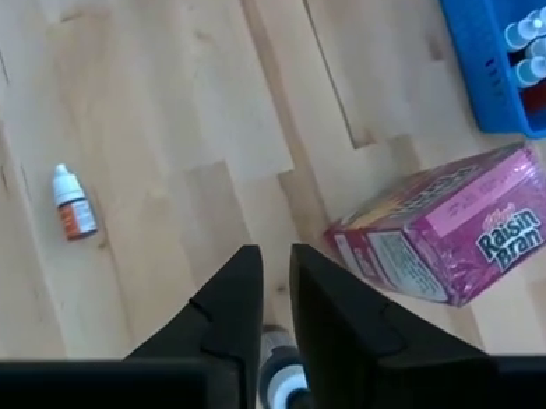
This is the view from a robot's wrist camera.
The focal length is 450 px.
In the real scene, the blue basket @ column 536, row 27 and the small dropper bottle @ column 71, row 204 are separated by 313mm, point to point.
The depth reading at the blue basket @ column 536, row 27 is 297mm.
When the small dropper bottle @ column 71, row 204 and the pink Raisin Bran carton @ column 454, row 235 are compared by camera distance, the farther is the small dropper bottle.
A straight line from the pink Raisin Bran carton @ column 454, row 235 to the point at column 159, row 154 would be 188mm long.
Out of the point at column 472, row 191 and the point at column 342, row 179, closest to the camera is the point at column 472, row 191.
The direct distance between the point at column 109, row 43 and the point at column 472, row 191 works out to 242mm.
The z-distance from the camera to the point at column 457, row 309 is 321mm.
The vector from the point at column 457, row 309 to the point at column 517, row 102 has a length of 140mm.
